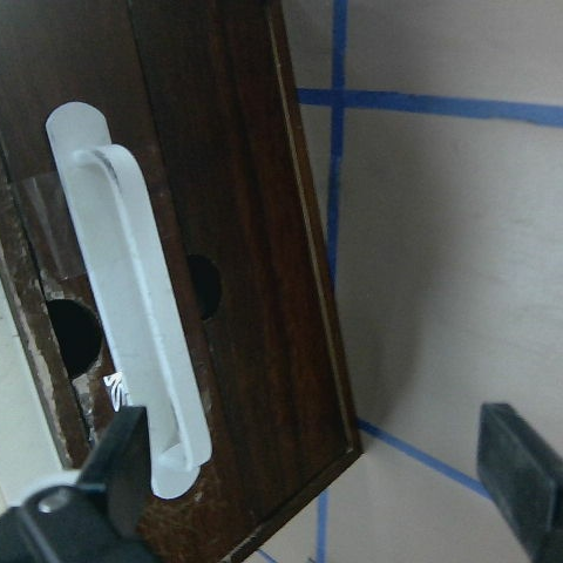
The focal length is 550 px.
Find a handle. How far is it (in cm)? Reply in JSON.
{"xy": [101, 175], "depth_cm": 24.3}
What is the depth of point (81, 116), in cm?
25.0
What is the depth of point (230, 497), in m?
0.328
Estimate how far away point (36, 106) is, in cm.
24.0
